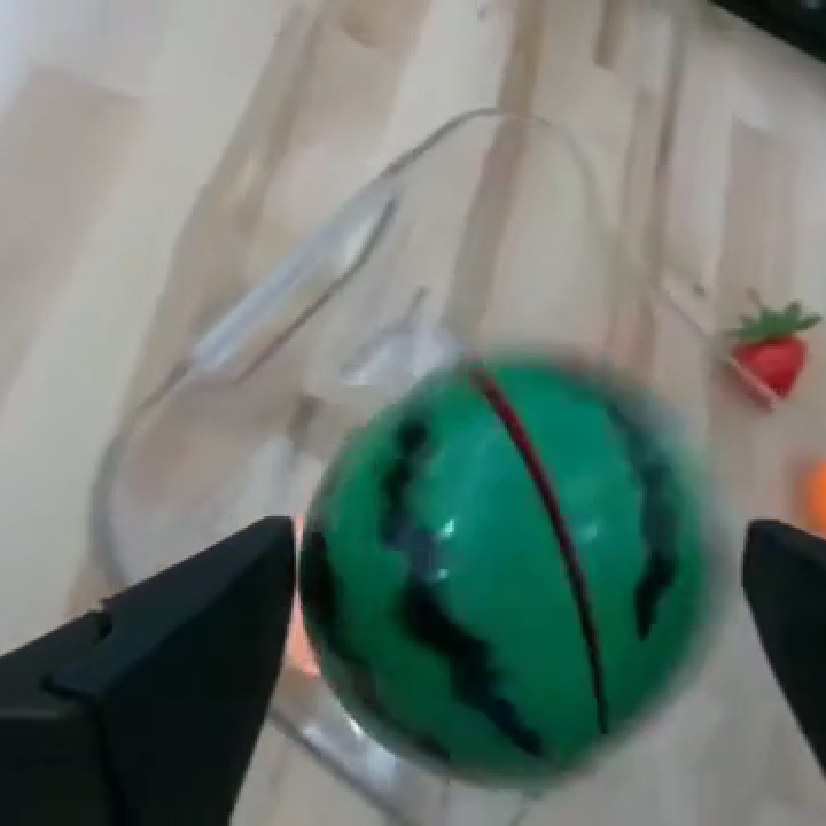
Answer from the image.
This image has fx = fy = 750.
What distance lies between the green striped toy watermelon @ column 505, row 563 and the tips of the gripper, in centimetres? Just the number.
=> 1.9
